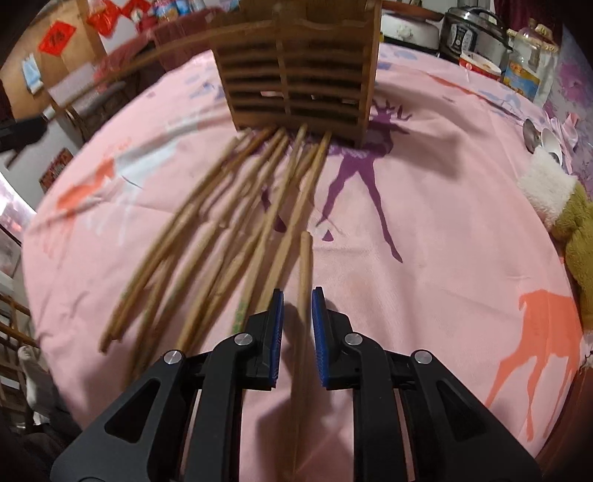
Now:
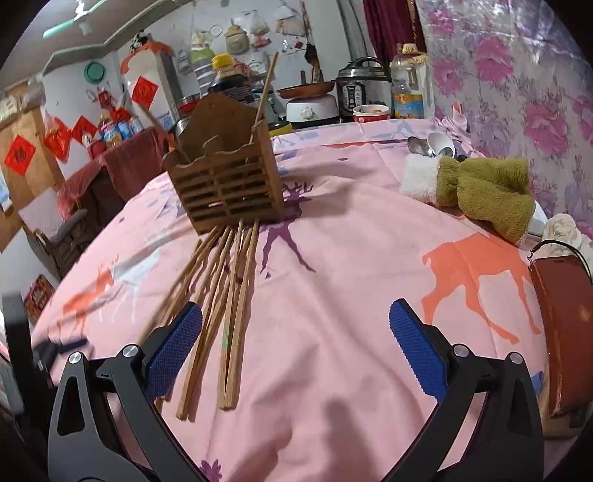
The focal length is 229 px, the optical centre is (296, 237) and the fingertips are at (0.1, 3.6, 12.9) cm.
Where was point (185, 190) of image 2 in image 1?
[230, 66]
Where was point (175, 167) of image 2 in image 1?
[221, 29]
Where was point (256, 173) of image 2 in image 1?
[350, 69]
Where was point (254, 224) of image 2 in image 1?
[324, 139]
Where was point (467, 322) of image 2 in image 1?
[517, 405]
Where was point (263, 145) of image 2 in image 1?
[375, 34]
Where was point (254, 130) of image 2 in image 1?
[369, 9]
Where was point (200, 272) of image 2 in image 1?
[224, 190]
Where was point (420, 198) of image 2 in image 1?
[537, 210]
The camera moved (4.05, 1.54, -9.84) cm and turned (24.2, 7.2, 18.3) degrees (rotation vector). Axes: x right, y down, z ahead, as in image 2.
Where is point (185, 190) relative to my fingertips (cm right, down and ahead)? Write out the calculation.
Same point in image 1: (230, 66)
Lens distortion: too large to triangulate
Depth by eye ≈ 29.9 cm
Right of the camera ≈ -16.2 cm
Down from the camera ≈ -6.9 cm
From the fingertips = (right, down, depth) - fingertips = (-16.2, -6.9, 29.9) - (0.1, 3.6, 12.9) = (-16.3, -10.5, 17.0) cm
Between the fingers? no
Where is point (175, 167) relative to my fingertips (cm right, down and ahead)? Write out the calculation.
Same point in image 1: (221, 29)
Lens distortion: too large to triangulate
Depth by eye ≈ 27.4 cm
Right of the camera ≈ -16.8 cm
Down from the camera ≈ -9.8 cm
From the fingertips = (right, down, depth) - fingertips = (-16.8, -9.8, 27.4) - (0.1, 3.6, 12.9) = (-16.9, -13.4, 14.5) cm
Between the fingers? no
